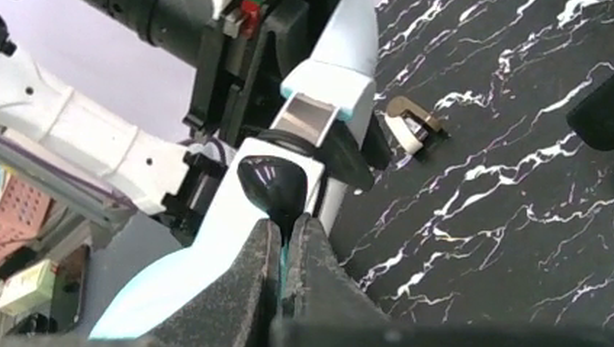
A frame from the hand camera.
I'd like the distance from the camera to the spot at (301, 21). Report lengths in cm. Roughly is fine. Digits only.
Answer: 27
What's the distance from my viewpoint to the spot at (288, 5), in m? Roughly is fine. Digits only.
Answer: 0.26
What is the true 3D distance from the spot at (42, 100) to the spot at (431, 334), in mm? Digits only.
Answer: 571
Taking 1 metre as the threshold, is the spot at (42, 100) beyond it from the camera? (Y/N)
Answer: N
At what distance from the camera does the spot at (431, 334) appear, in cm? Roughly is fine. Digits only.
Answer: 3
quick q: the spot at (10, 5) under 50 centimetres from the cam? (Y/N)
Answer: N
